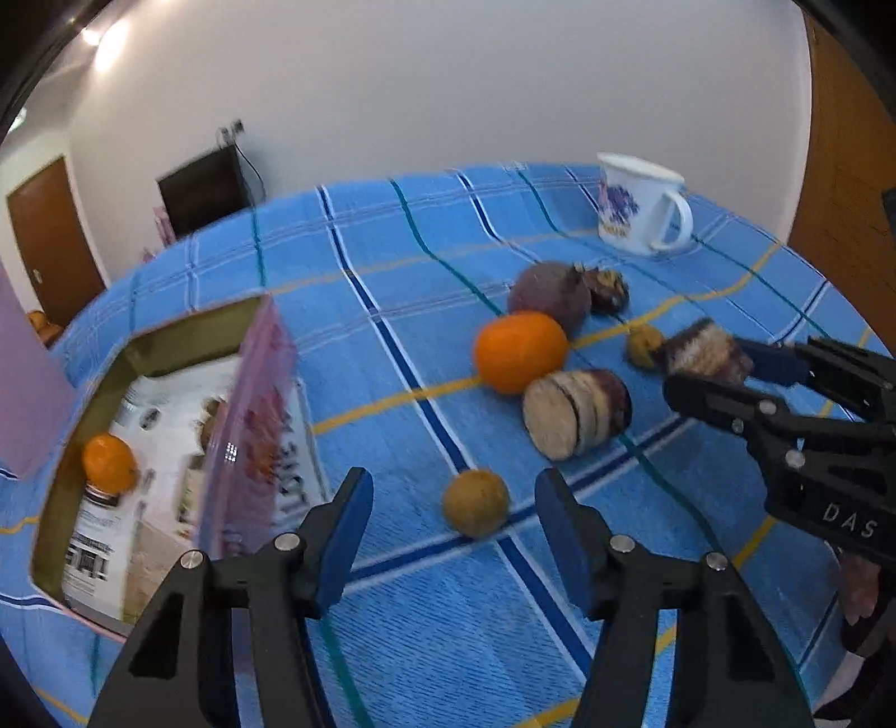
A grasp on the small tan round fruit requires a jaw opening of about 2.6 cm.
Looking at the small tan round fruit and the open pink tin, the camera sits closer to the small tan round fruit.
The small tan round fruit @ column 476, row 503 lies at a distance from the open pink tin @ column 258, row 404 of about 10.8 cm.
